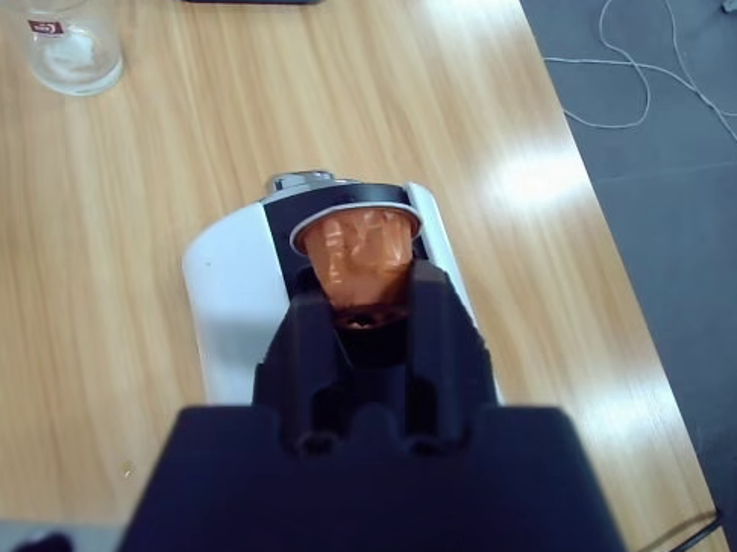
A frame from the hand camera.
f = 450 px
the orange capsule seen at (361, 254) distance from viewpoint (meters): 0.11
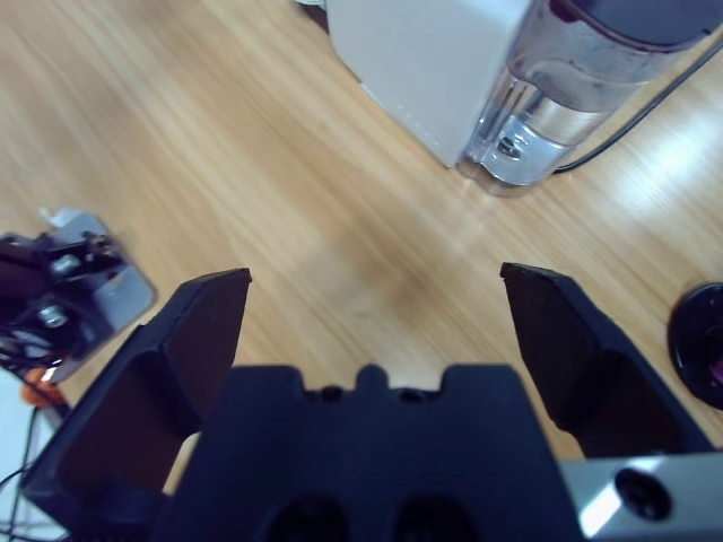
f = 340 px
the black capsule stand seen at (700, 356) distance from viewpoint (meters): 0.27
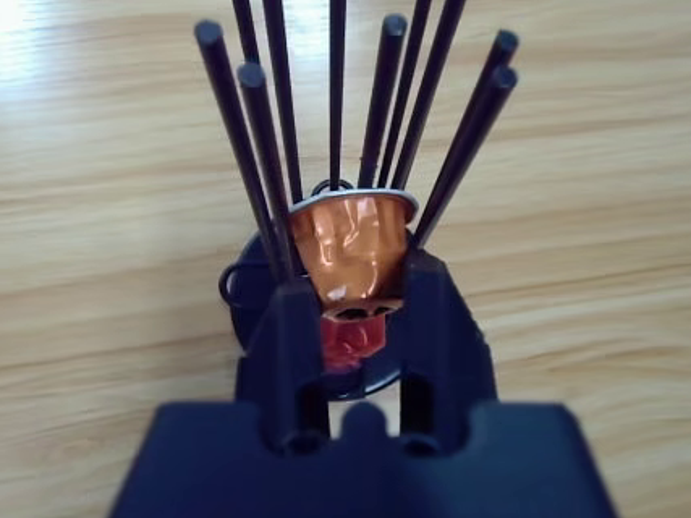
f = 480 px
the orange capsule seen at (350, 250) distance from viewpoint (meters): 0.11
